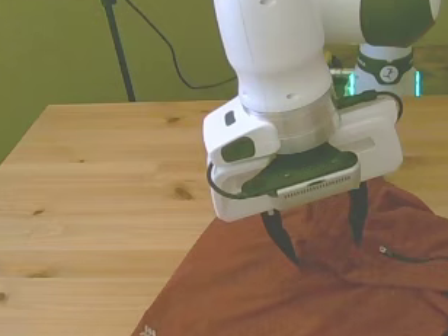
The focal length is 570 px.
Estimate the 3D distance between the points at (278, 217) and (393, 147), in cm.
14.1
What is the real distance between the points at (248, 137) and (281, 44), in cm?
9.7
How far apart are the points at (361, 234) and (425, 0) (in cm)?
27.6
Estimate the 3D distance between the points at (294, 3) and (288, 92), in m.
0.077
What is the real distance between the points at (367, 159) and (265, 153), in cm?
11.2
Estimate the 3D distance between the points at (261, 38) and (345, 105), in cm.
13.0
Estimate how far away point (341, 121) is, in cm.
54.9
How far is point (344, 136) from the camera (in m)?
0.552
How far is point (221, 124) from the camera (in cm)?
53.5
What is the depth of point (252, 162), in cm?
53.3
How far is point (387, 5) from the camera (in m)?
0.483
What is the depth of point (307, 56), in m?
0.474
